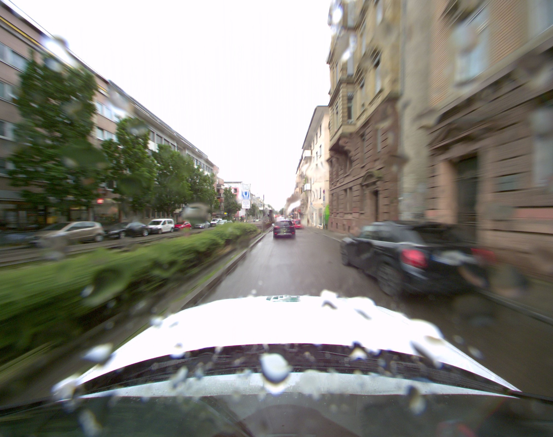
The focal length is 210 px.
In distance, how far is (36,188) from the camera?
1749 cm

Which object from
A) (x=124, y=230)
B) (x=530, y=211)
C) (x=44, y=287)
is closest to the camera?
(x=44, y=287)

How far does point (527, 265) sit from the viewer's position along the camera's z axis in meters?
4.64

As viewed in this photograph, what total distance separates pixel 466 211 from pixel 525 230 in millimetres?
1984

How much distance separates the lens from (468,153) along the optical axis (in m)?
6.13

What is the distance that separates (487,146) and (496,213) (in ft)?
5.89

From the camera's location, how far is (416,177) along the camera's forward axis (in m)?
10.8

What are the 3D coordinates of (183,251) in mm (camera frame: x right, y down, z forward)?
(-2274, 797, 4840)

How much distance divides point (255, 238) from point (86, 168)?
13880mm

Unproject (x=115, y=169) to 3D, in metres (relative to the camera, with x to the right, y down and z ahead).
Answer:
(-18.64, -5.27, 23.38)

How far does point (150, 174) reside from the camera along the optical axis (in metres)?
25.3

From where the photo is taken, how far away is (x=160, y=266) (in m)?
4.02

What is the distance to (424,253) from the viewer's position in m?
3.65

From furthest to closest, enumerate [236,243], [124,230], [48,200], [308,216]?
[308,216], [124,230], [48,200], [236,243]

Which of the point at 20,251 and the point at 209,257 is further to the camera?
the point at 20,251

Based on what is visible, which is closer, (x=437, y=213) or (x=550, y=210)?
(x=550, y=210)

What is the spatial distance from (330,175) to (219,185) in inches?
1993

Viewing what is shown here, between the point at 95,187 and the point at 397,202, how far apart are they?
2212cm

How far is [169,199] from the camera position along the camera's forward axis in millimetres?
29150

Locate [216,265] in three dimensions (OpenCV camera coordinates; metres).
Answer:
(-1.99, 1.49, 6.47)

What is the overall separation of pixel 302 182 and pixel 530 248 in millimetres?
44365

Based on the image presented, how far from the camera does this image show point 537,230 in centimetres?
446

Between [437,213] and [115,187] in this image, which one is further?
[115,187]
